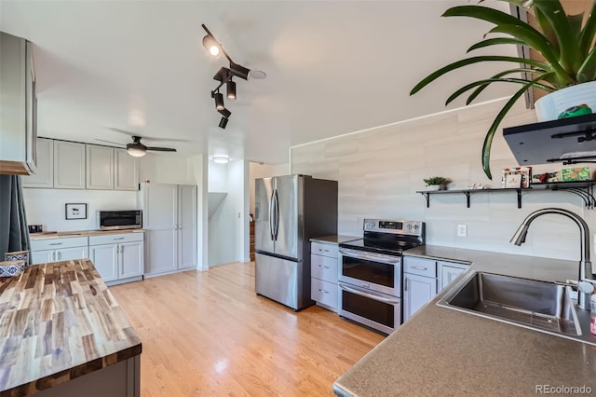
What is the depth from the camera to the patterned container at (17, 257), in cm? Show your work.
Opposite edges: (4, 258), (29, 258)
Physical size parallel to the image plane ~ 18.8 cm
Size in the image = 29 - 4 = 25 px
Focal length ~ 260 px
Depth = focal length * physical size / size in the image = 260 * 18.8 / 25 = 195.5 cm
